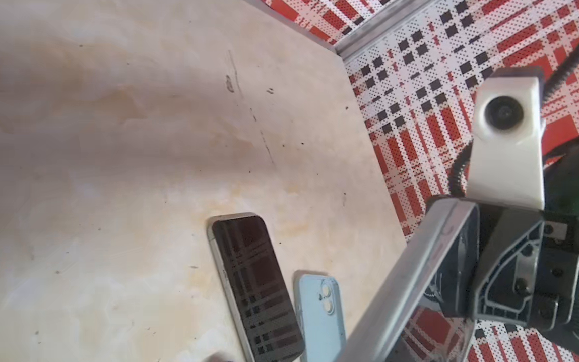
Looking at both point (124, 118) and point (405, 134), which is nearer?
point (124, 118)

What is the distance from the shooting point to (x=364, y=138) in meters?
0.705

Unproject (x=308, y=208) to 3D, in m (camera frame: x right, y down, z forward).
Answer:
(0.029, 0.036, 0.468)

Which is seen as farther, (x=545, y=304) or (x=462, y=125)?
(x=462, y=125)

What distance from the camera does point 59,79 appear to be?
30.0 centimetres

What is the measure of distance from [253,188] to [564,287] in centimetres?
31.2

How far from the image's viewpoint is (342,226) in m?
0.516

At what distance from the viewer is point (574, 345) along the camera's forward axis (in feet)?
0.758

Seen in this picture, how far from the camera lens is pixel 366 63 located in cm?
79.8

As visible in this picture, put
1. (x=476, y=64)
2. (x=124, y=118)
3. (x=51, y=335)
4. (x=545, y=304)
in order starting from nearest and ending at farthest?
1. (x=545, y=304)
2. (x=51, y=335)
3. (x=124, y=118)
4. (x=476, y=64)

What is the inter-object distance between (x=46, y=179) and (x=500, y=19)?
2.408ft

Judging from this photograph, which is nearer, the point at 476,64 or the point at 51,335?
the point at 51,335

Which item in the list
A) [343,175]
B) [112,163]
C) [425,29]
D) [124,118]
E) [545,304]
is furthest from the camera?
[425,29]

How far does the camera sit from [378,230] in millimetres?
600

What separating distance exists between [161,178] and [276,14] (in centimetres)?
42.4

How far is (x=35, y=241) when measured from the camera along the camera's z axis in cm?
24.6

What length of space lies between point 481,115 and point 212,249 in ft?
0.829

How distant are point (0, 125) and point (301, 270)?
0.280 meters

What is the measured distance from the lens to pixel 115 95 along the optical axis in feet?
1.072

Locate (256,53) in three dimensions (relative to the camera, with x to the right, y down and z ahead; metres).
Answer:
(-0.040, -0.167, 0.514)

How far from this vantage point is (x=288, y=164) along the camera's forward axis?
47.2 centimetres

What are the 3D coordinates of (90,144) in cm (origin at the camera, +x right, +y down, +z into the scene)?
(-14.4, -2.4, 29.5)

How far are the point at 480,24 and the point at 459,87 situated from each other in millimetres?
118
